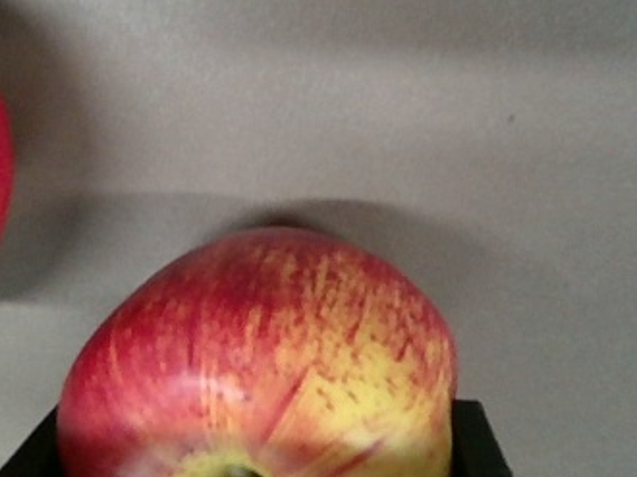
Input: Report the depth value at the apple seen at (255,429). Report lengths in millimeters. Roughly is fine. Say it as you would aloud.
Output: One hundred twenty millimetres.
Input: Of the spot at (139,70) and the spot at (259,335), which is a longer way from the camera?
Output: The spot at (139,70).
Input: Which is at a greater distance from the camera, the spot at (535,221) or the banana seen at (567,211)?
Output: Can't see any banana.
